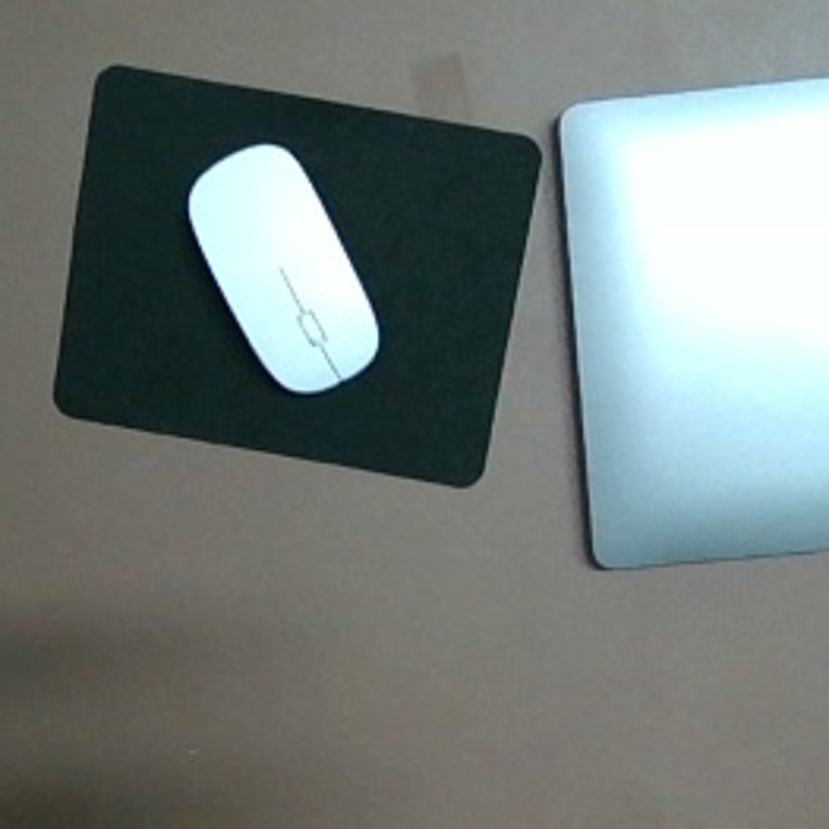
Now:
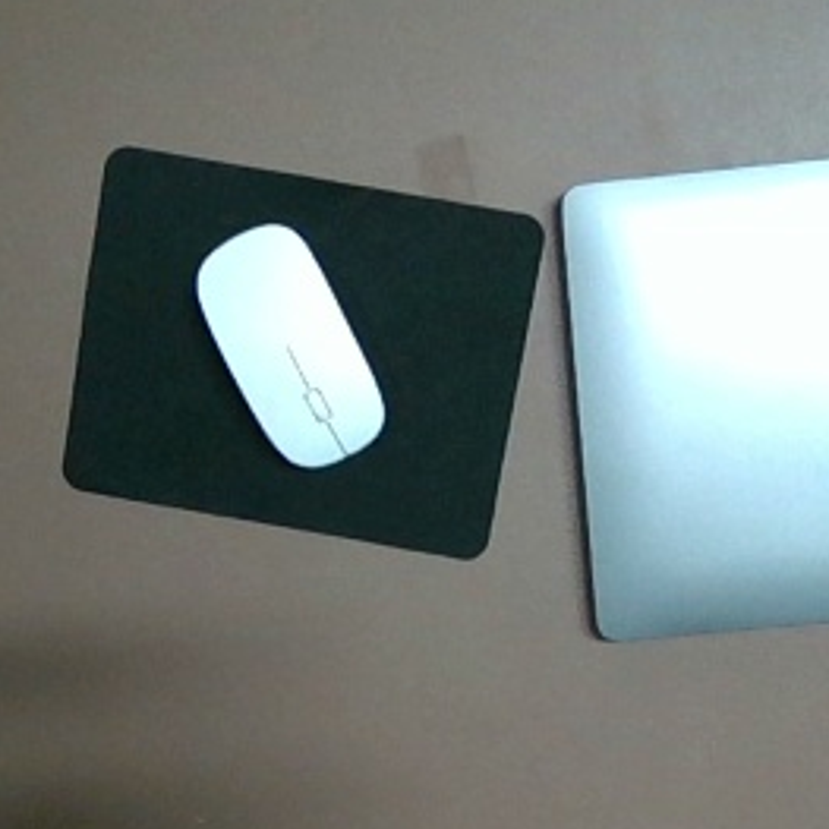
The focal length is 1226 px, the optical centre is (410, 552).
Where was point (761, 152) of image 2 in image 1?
[762, 71]
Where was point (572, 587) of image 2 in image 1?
[568, 516]
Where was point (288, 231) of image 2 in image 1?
[281, 152]
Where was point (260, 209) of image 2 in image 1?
[252, 129]
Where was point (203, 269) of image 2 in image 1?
[194, 190]
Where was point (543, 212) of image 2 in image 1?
[541, 133]
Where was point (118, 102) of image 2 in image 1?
[108, 19]
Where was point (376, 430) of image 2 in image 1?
[371, 355]
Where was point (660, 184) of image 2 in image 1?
[659, 103]
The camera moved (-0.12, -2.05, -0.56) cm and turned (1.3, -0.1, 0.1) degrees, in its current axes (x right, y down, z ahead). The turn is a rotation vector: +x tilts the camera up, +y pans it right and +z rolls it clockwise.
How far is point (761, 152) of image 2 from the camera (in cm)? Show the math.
Match in image 1: (762, 71)
Lens distortion: small
Without the rotation = (762, 71) rotated by (-1.3, 0.1, -0.1) degrees = (760, 102)
Parallax in y = 102 - 152 = -50 px
Pixels from centre = 102 - 552 = -450 px
Depth = (focal length * move down - pixels from centre * move ahead) / parallax = (1226 * (-2.05) - (-450) * (-0.56)) / (-50) = (-2513.3 - 252) / (-50) = -2765.3 / (-50) = 55.3 cm
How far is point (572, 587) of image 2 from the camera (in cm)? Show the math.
Match in image 1: (568, 516)
Lens distortion: small
Without the rotation = (568, 516) rotated by (-1.3, 0.1, -0.1) degrees = (570, 544)
Parallax in y = 544 - 587 = -43 px
Pixels from centre = 544 - 552 = -8 px
Depth = (focal length * move down - pixels from centre * move ahead) / parallax = (1226 * (-2.05) - (-8) * (-0.56)) / (-43) = (-2513.3 - 4.48) / (-43) = -2517.78 / (-43) = 58.6 cm
